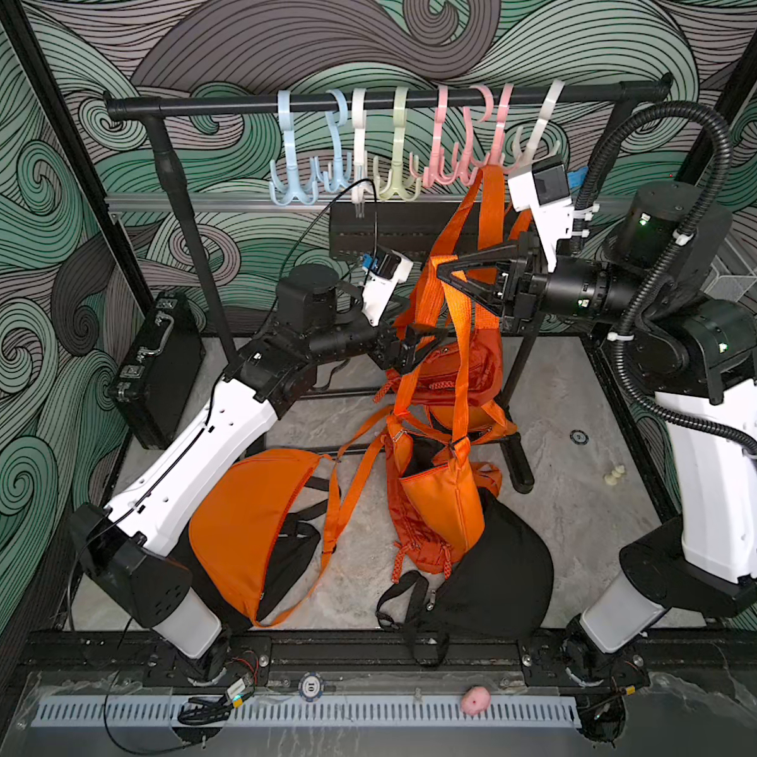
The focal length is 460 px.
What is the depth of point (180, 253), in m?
1.096
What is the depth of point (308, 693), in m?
0.721
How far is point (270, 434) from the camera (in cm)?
104.3
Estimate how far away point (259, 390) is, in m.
0.487
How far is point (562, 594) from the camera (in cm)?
82.3
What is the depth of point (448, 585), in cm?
81.3
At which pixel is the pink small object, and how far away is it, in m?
(475, 701), 0.695 m
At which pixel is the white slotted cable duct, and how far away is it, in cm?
(523, 711), 71.3 cm
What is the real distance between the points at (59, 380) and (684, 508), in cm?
98.5
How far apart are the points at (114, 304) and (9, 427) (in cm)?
39.5
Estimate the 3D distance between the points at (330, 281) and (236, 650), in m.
0.629
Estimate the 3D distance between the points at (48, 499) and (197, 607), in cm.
45.0
